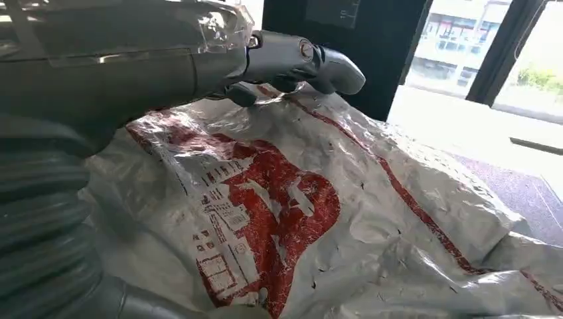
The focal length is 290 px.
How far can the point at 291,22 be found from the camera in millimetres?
289

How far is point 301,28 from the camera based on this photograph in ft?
0.947

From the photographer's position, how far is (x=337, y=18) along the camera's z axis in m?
0.269

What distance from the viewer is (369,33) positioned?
0.266m

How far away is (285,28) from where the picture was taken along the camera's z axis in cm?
29.6

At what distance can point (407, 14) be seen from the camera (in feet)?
0.800

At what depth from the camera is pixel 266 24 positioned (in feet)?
1.000

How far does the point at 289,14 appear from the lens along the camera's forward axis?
28.6 centimetres
